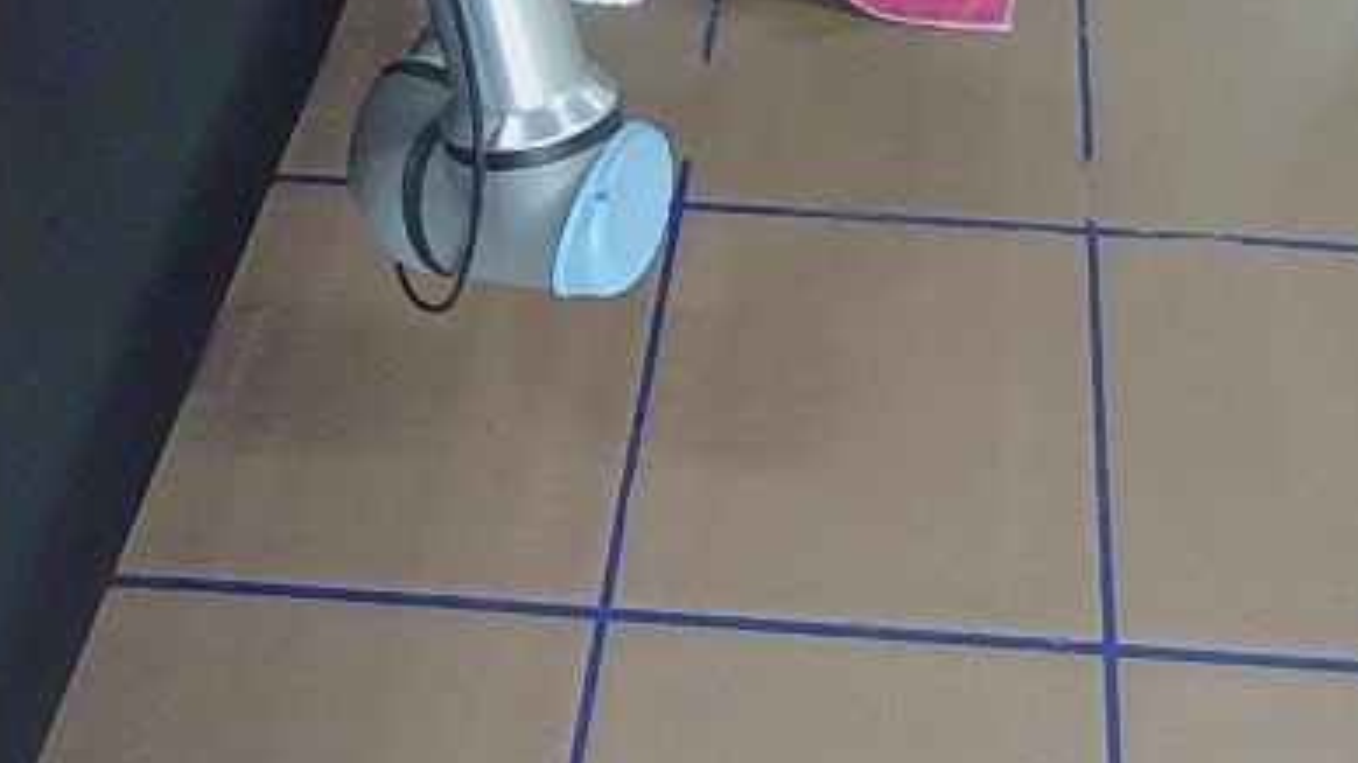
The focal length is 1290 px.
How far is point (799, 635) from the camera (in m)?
1.012
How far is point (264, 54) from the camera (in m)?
1.440
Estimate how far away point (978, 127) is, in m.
1.308
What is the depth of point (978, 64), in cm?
135.7
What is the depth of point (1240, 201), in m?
1.263
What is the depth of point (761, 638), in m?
1.009
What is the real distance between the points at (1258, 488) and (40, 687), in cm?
104.9
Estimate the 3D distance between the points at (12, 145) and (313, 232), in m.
0.280
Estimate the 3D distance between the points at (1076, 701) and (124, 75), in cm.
96.9
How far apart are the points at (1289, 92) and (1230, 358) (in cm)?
34.0
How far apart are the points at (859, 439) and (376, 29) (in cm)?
70.9
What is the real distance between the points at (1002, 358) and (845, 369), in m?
0.141
